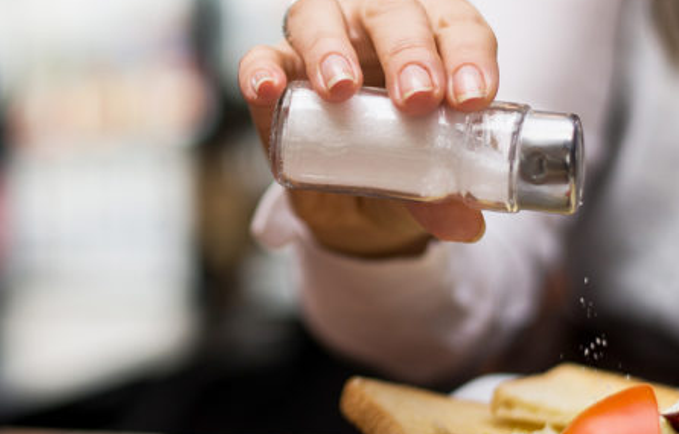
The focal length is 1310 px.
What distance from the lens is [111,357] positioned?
4545 millimetres

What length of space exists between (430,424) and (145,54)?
4333 millimetres

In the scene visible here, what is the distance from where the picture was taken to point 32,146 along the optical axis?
4055 mm

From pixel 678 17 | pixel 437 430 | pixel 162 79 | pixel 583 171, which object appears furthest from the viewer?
pixel 162 79

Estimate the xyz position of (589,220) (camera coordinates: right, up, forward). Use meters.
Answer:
(0.23, 0.00, 1.26)

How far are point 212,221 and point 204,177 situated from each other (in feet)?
0.60

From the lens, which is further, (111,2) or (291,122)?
(111,2)

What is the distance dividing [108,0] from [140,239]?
35.7 inches

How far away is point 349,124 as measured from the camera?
1.70 ft

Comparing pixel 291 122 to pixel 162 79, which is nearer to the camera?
pixel 291 122

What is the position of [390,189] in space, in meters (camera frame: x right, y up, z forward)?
(0.02, 0.01, 0.52)

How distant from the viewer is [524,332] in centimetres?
112

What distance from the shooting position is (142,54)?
4796 millimetres

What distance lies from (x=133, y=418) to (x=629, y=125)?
2.16m

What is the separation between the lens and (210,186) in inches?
209

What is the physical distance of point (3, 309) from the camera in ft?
12.7

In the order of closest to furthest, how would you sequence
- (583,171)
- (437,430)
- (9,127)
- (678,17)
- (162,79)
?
(583,171)
(437,430)
(678,17)
(9,127)
(162,79)

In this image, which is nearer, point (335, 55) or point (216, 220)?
point (335, 55)

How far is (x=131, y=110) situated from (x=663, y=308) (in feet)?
12.1

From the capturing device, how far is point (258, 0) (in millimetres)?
5689

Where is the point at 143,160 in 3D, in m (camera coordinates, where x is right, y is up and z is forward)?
(-0.73, 0.21, 4.84)

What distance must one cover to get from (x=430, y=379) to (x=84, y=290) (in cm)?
339

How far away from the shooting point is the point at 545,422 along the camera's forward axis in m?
0.59
